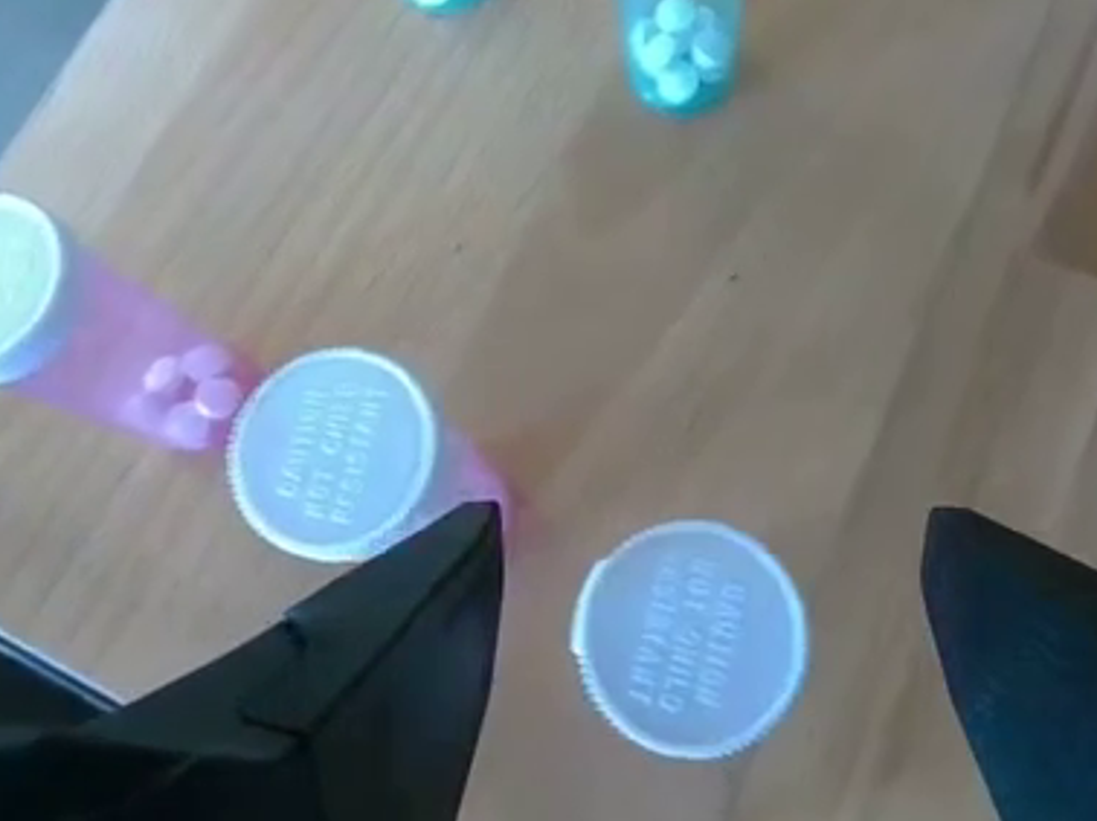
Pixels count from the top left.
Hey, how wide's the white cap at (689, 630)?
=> 2.6 centimeters
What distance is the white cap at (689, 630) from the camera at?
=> 10.7 centimeters
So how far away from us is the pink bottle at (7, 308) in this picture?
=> 12.7 centimeters
